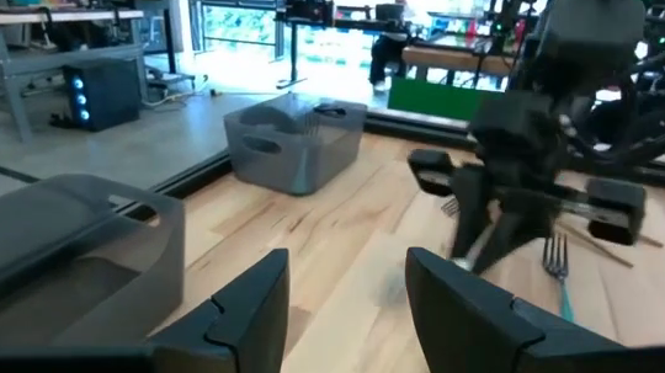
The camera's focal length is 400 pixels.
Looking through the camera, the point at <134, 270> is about 34 cm away.
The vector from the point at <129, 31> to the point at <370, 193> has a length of 343 cm.
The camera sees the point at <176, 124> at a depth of 319 cm.
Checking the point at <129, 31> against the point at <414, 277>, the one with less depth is the point at <414, 277>.
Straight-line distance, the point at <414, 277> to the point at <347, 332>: 22 cm.
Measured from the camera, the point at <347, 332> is 30 cm away.
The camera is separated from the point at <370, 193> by 52 cm.
